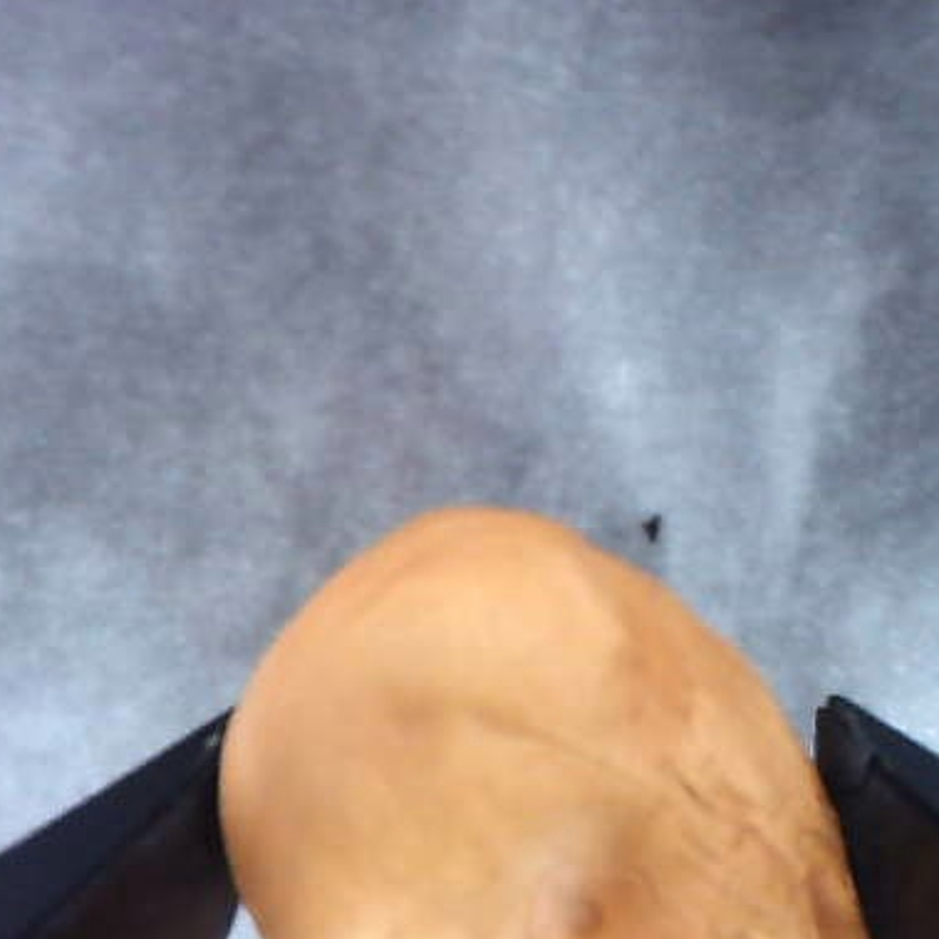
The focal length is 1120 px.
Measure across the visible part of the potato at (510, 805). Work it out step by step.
Actual size ~ 5.7 cm
Edge pixels: (221, 805), (828, 805)
Size in the image = 828 - 221 = 607 px
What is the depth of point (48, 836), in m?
0.097
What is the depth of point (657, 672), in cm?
10.1
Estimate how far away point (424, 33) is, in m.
0.138
